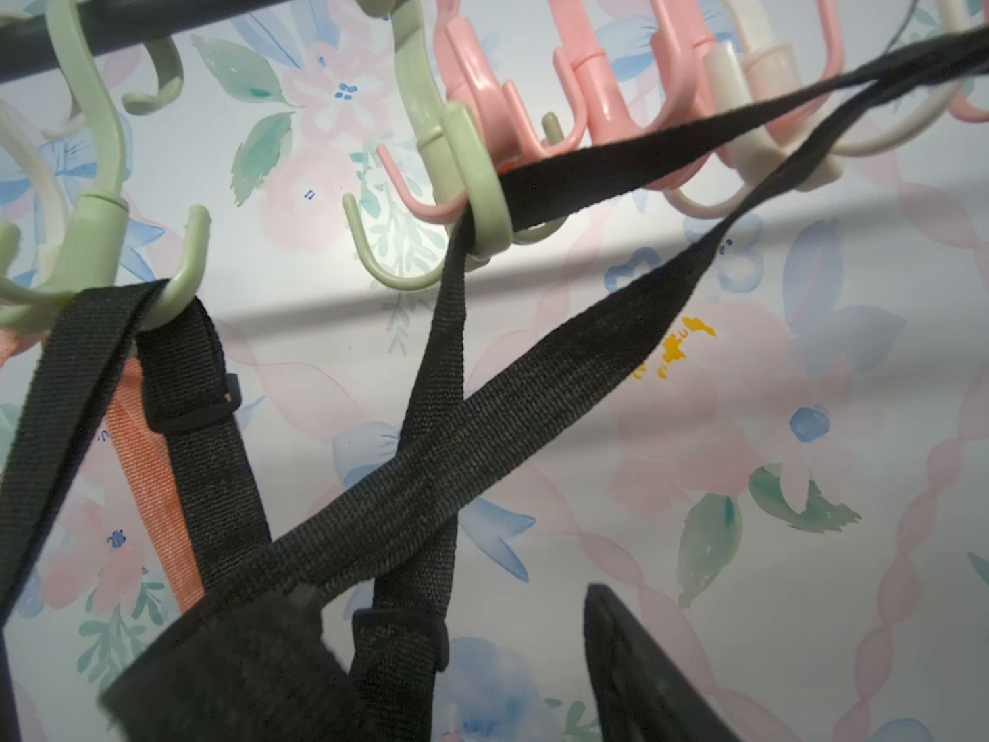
Is the black strap at column 190, row 388 leftward or rightward of the gripper? left
Is the black strap at column 190, row 388 still farther away than 200 millimeters along the line the tool tip is pointing? True or false? False
I'm the arm. In my wrist camera, how far is the black strap at column 190, row 388 above or below where I'm pointing (mm)? Leave out the unit. Positive means up. 9
